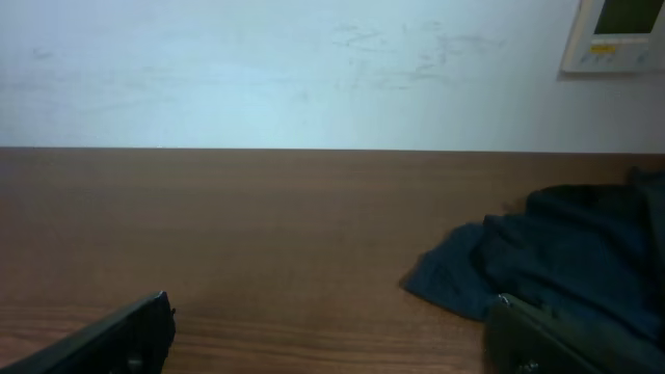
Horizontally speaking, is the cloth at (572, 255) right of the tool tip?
yes
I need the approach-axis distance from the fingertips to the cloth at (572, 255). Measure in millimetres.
192 mm from the fingertips.
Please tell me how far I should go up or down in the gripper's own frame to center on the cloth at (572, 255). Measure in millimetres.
Move 121 mm down.
